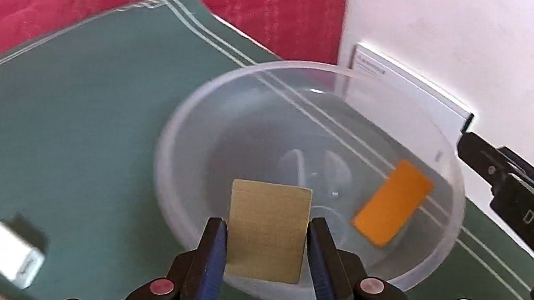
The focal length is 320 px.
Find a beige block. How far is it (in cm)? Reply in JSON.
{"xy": [269, 215], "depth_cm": 11.4}
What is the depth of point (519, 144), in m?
0.592
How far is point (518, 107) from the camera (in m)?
0.561
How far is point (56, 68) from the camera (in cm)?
33.2
